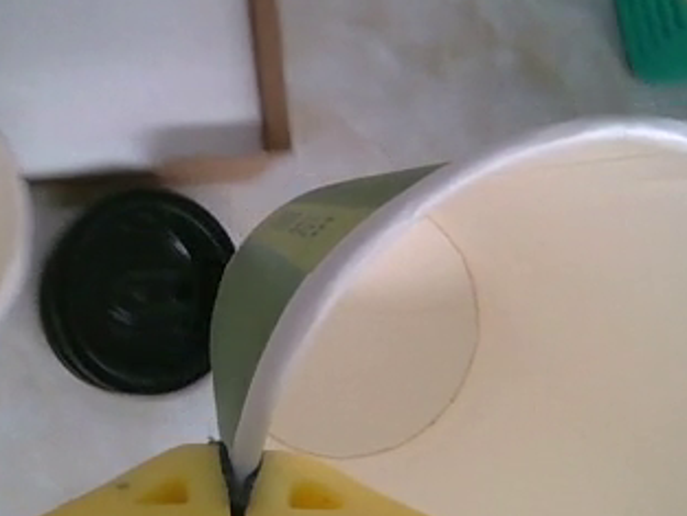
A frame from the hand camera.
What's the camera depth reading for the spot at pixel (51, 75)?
38.0 cm
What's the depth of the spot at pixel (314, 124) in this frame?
47.0 cm
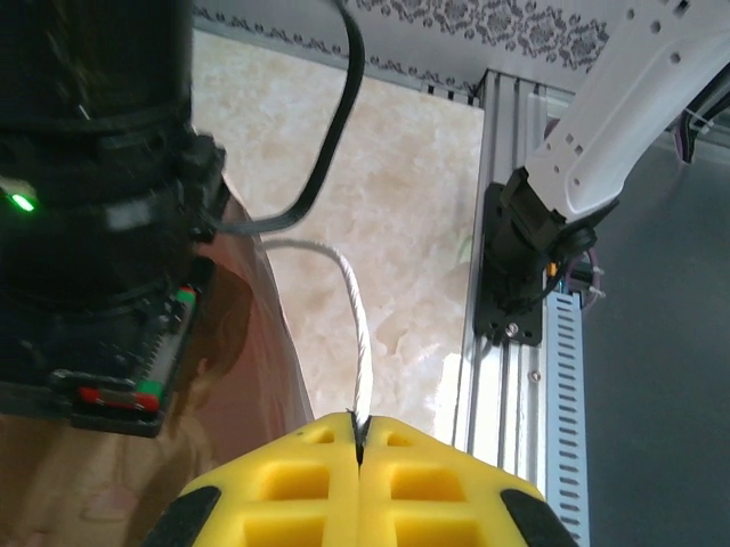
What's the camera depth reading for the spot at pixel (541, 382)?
44.4 cm
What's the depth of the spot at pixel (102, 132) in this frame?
9.0 cm
